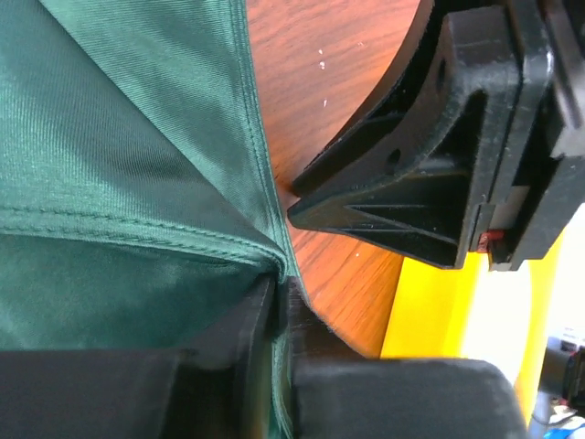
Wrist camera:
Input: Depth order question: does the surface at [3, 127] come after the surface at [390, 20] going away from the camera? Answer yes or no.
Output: no
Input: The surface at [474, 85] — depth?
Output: The camera is 0.072 metres from the surface at [474, 85].
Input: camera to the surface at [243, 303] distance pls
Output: Its depth is about 0.107 metres.
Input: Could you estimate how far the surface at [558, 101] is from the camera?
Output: Maybe 0.069 metres.
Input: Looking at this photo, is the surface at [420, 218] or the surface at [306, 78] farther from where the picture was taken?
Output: The more distant is the surface at [306, 78].
